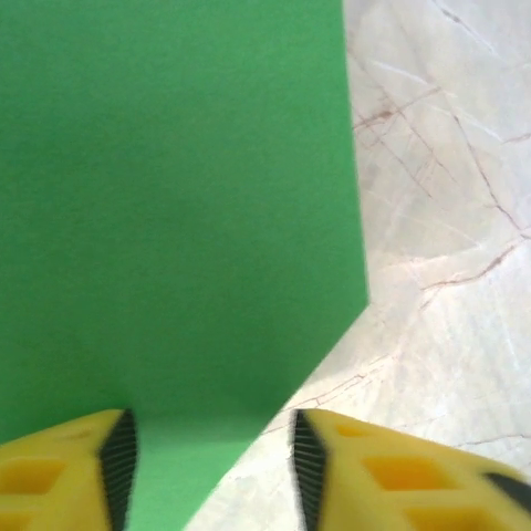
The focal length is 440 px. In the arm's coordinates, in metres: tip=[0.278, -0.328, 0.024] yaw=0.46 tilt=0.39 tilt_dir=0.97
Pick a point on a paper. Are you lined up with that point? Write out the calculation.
Paper: at (105, 200)
Going straight down, the gripper lands at: (204, 417)
Error right in the picture ≈ -0.018 m
Error up in the picture ≈ 0.049 m
Picture right, in the arm's axes = (cos(yaw), sin(yaw)) = (cos(0.46), sin(0.46)) = (0.896, 0.444)
Picture up, in the arm's axes = (-sin(yaw), cos(yaw)) = (-0.444, 0.896)
Move = error right * picture right + error up * picture up = -0.018 * (0.896, 0.444) + 0.049 * (-0.444, 0.896) = (-0.038, 0.036) m
Goal = tip + move = (0.278, -0.328) + (-0.038, 0.036) = (0.240, -0.292) m
Distance to move = sqrt((-0.038)^2 + 0.036^2) = 0.052 m
Lined up (within 0.02 m)? 0.052 >= 0.02, so no
